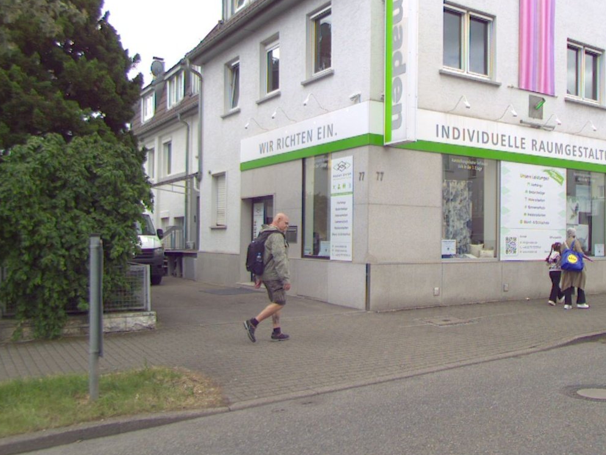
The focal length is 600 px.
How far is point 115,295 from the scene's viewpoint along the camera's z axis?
9581 millimetres

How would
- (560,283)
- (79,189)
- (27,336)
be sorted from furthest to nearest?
(560,283)
(79,189)
(27,336)

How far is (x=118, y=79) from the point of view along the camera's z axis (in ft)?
38.6

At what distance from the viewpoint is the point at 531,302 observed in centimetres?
1216

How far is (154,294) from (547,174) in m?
9.44

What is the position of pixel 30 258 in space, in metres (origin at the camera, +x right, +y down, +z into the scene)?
(-3.73, 0.40, 8.58)

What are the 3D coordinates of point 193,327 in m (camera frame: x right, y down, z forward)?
(-1.59, 1.42, 9.02)

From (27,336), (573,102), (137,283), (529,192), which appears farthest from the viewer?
(573,102)

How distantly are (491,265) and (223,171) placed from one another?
805cm

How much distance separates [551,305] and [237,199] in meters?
8.45

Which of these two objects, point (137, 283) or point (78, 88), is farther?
point (78, 88)

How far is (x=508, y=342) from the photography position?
27.6 ft

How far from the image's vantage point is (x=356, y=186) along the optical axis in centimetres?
1162

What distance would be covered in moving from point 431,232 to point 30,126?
773cm

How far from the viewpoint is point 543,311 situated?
1100 cm

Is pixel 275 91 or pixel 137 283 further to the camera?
pixel 275 91

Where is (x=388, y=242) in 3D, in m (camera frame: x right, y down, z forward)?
(1.69, 0.28, 11.67)

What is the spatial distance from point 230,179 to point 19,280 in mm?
8830

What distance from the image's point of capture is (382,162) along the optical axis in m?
11.6

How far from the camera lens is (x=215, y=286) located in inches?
590

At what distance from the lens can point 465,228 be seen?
14.0 m

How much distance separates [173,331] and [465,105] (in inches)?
309

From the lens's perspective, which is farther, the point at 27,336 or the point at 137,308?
the point at 137,308
